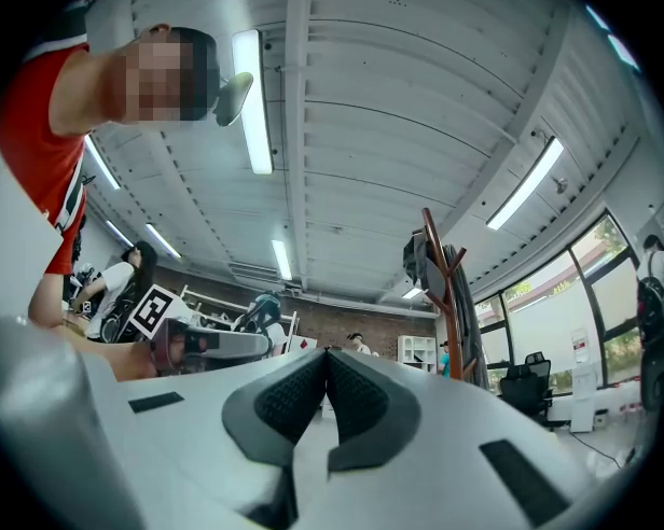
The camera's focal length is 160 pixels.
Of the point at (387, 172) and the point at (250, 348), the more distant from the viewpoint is the point at (387, 172).
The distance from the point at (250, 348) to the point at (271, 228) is 267 centimeters.
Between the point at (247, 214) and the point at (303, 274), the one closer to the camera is the point at (247, 214).
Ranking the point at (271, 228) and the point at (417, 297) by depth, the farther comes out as the point at (417, 297).
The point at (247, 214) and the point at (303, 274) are 161 centimeters apart.
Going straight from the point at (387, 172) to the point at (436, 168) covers 52 centimeters.
